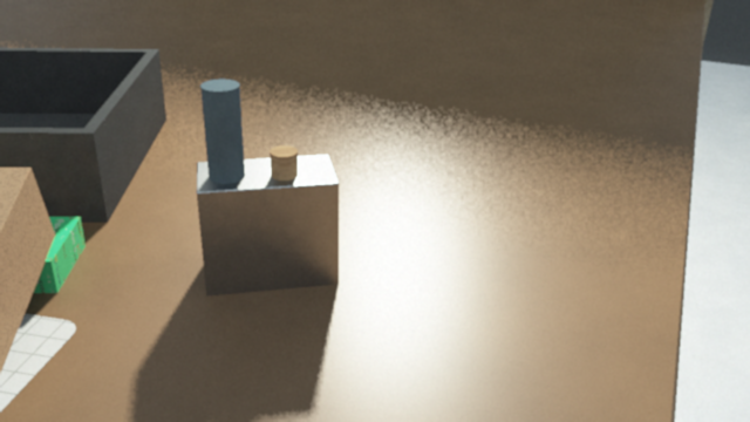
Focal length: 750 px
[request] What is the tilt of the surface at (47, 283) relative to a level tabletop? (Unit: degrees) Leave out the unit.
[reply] 90
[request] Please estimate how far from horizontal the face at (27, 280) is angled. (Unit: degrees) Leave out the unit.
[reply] 90
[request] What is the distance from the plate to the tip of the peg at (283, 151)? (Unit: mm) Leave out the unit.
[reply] 13
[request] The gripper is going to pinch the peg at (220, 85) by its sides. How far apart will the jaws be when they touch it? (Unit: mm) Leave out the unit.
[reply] 19
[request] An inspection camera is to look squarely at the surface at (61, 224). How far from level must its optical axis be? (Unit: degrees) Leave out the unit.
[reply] 90
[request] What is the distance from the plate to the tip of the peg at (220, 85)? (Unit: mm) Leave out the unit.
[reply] 49
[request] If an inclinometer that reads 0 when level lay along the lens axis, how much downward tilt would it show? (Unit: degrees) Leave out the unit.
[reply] 28
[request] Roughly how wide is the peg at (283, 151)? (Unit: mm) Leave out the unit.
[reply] 14
